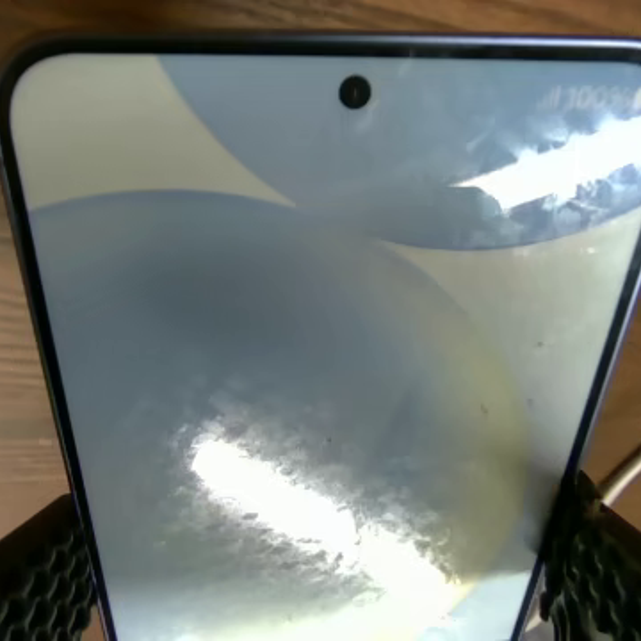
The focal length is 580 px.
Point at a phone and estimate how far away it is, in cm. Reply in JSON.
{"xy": [337, 216], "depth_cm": 6.5}
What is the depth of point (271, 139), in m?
0.06
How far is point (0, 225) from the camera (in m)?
0.15
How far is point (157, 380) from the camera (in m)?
0.07
